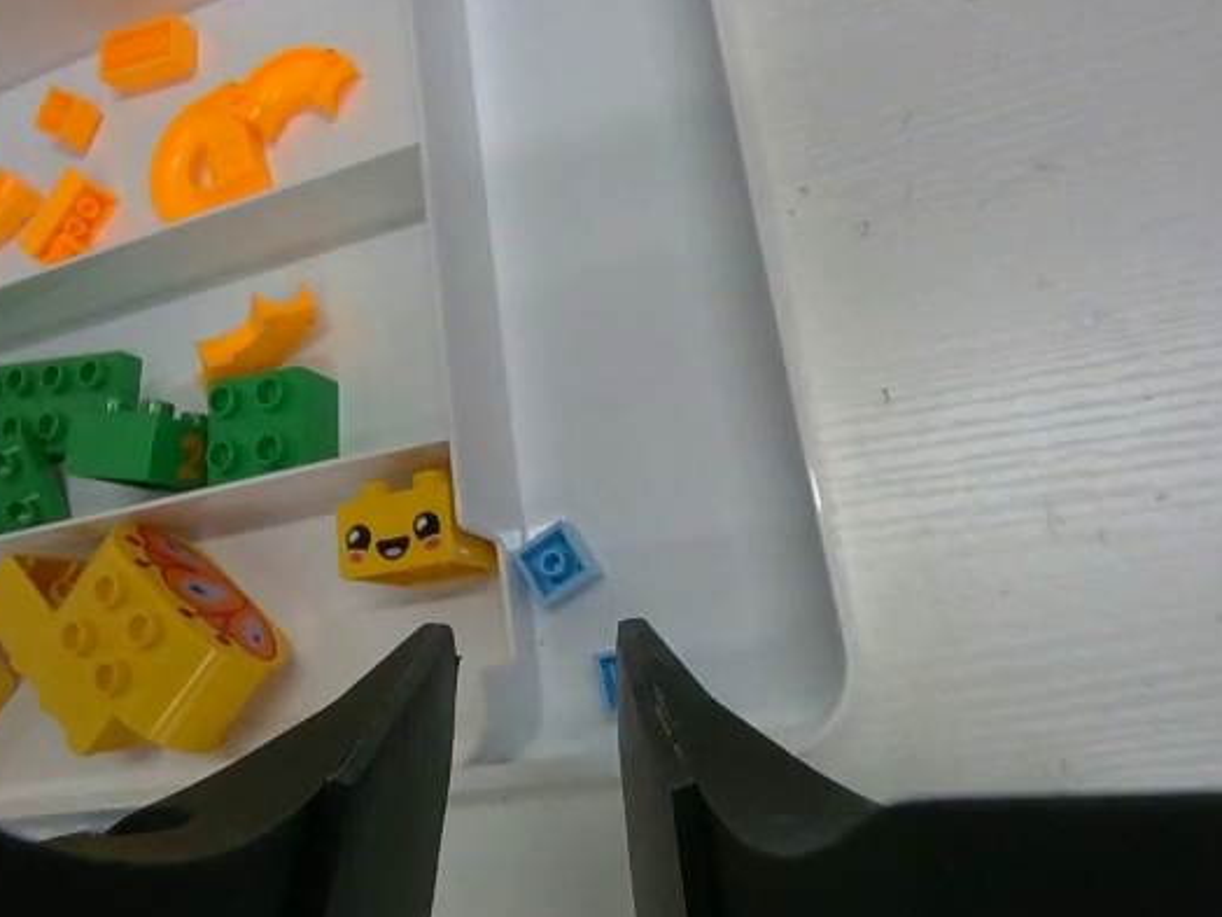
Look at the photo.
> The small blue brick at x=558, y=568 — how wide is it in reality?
Close to 0.7 in.
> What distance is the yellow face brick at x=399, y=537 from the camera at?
Estimated at 8.7 in.
